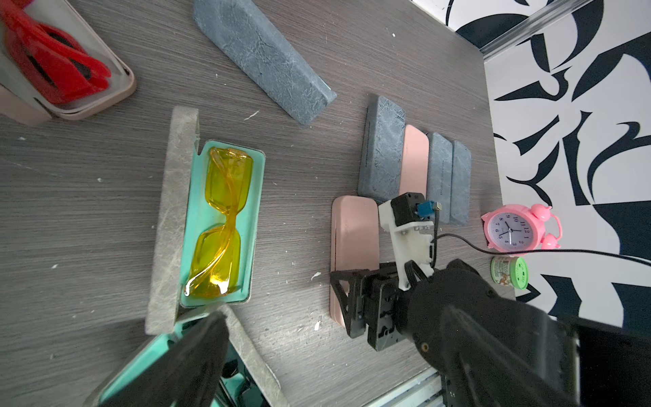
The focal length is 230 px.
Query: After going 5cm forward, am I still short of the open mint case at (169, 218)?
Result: yes
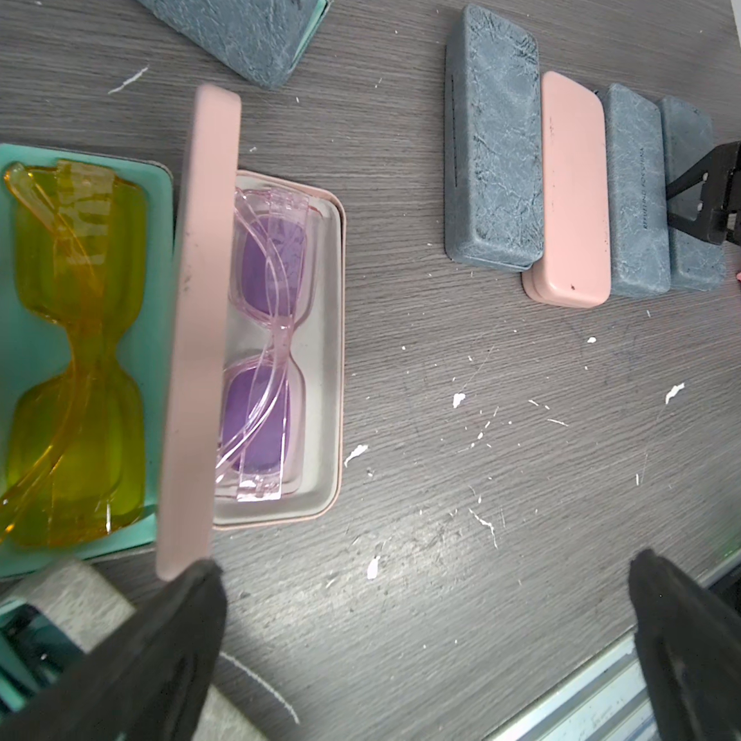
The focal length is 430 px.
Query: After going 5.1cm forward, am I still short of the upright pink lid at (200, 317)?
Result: yes
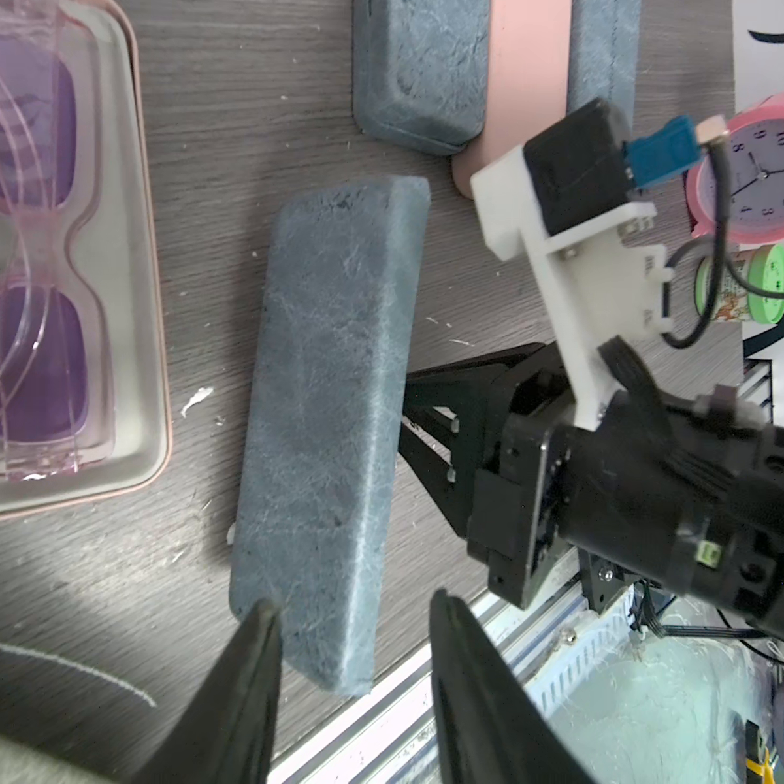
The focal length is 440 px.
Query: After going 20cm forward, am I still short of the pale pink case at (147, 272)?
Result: no
